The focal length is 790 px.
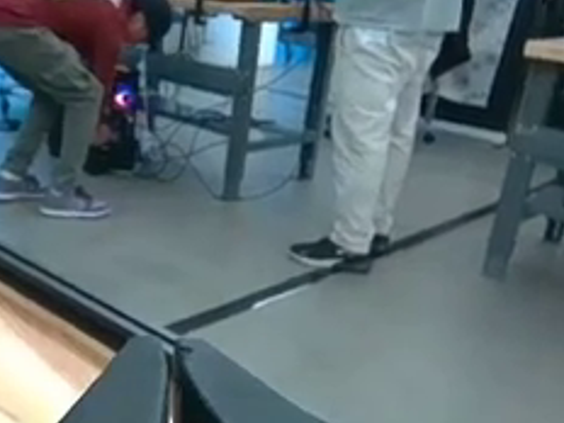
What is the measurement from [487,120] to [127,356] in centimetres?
415.7

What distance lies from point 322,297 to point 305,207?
2.699 ft

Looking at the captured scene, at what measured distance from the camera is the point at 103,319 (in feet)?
1.606

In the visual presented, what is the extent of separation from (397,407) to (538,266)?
122.8 centimetres

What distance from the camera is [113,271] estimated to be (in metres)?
2.309

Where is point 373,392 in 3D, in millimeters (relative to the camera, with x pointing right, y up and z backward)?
(203, -424, -1912)

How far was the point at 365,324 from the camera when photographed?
2.252 m

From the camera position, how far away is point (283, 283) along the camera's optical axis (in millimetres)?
2427

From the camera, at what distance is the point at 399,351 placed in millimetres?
2143

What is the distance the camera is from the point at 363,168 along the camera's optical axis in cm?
240.9

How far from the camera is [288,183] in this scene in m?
3.411

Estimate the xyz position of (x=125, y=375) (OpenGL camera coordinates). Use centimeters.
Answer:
(-1.8, -1.9, -8.9)

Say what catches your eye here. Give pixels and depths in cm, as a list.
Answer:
- table (249, 6): 261.8 cm

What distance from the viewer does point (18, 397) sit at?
412 millimetres
